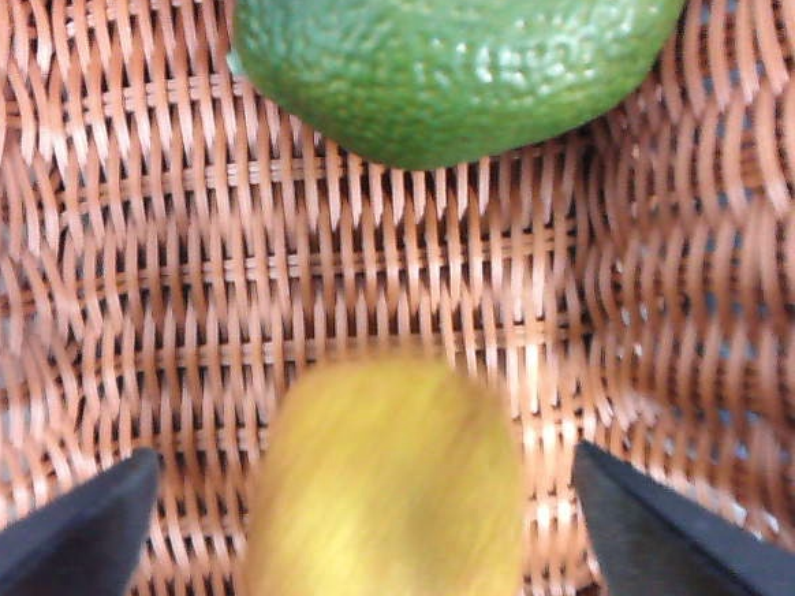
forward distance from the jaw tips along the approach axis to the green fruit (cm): 1.0
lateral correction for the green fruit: right
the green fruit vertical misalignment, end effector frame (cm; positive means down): -7.3
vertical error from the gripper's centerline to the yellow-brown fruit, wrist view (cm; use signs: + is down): 0.2
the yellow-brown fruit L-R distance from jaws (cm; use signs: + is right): 0.2
